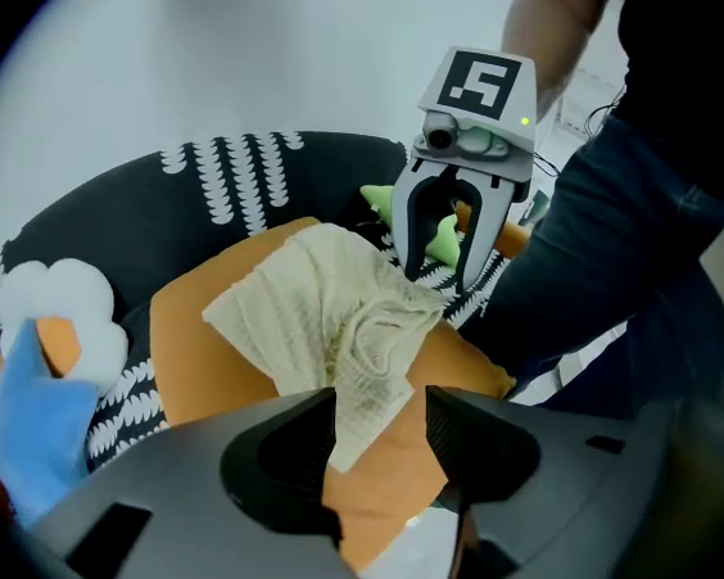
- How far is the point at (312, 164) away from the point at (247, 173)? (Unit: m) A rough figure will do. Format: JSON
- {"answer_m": 0.16}
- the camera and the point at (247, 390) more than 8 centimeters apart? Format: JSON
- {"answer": true}
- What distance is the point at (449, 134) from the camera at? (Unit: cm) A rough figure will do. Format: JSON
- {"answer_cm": 11}
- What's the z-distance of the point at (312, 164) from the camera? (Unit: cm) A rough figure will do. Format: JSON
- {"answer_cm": 44}
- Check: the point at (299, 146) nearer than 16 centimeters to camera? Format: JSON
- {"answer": false}
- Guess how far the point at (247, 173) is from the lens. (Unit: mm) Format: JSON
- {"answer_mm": 352}
